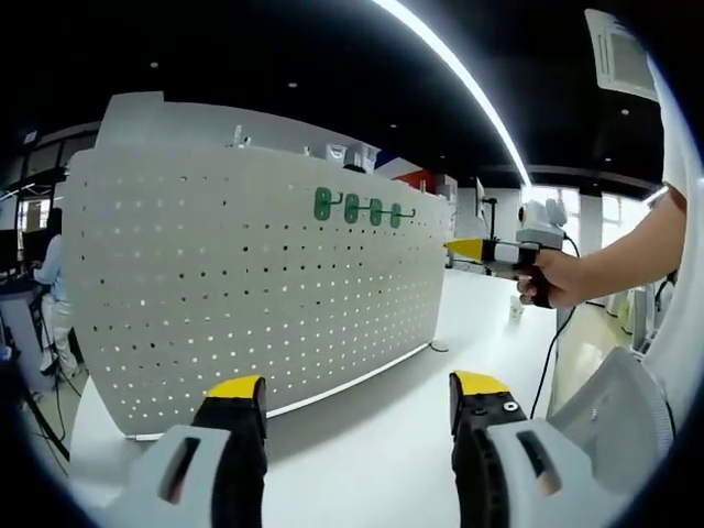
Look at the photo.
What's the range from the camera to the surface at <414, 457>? 23 centimeters.
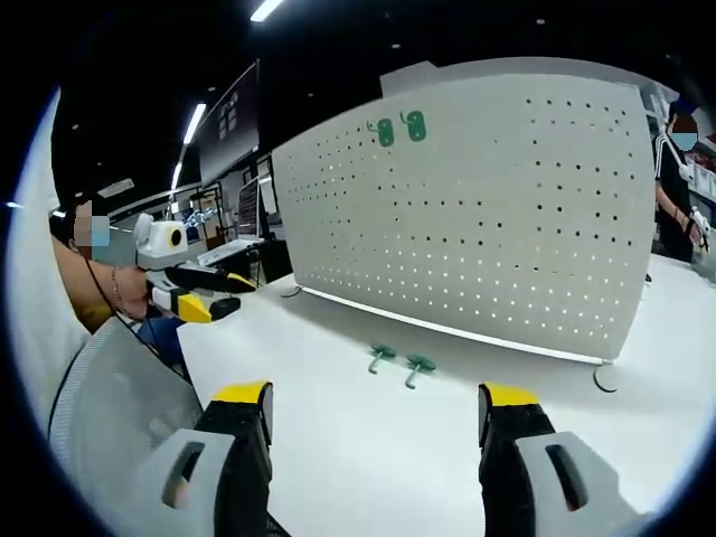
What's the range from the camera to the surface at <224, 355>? 36 centimeters.
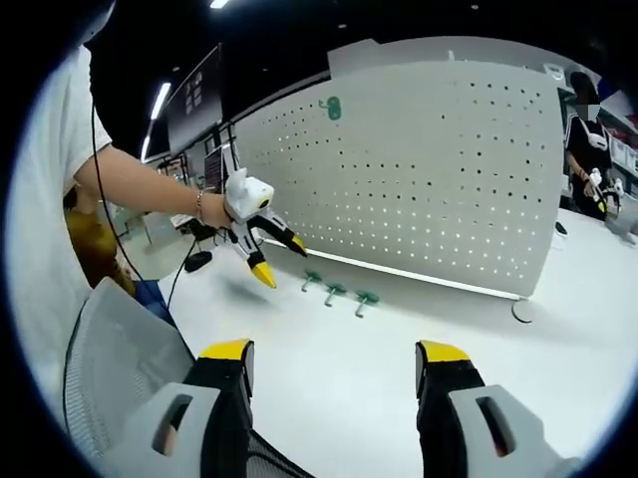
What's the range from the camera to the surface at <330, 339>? 28 centimeters.
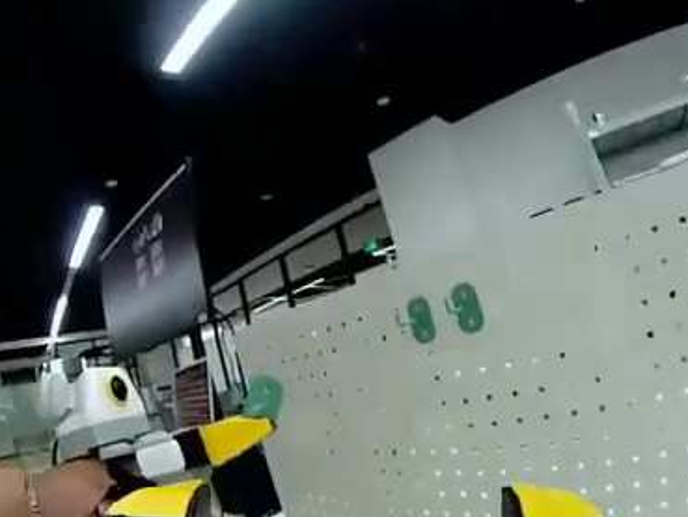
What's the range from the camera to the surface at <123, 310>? 97 centimeters.
